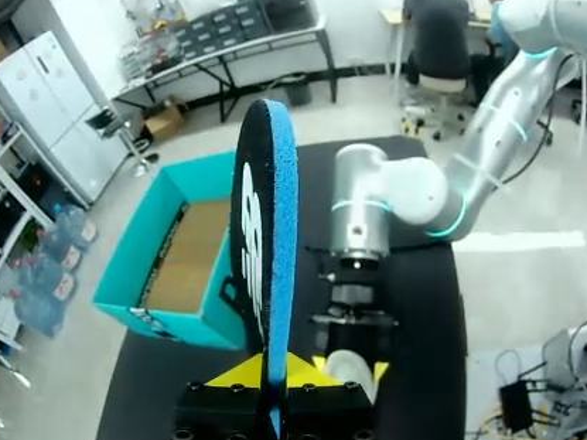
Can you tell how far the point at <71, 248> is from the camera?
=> Roughly 198.3 cm.
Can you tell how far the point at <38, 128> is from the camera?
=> Roughly 191.9 cm.
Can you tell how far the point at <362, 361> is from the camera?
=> Roughly 36.9 cm.
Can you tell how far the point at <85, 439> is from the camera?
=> Roughly 106.8 cm.
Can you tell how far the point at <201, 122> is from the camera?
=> Roughly 309.3 cm.
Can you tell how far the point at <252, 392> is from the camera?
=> Roughly 8.2 cm.
